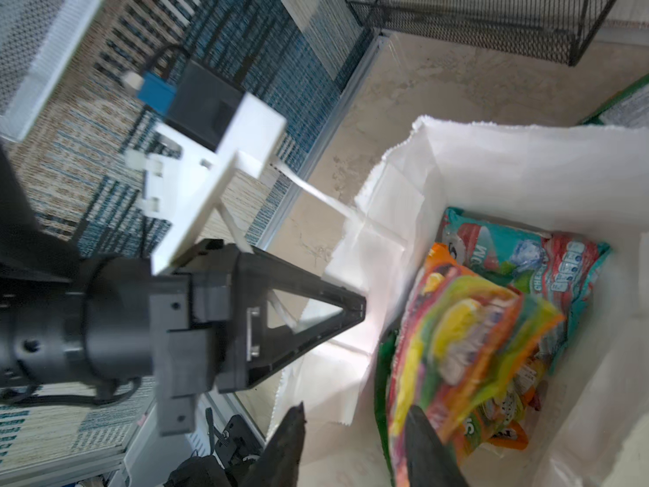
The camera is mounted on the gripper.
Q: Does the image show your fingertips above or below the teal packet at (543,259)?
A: The fingertips appear below the teal packet at (543,259) in the image.
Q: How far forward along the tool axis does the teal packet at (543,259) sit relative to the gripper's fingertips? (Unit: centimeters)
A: Around 15.2 cm to go.
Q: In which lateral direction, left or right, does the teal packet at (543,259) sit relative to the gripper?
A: It's right for the teal packet at (543,259).
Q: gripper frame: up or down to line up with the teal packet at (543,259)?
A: You'd move down.
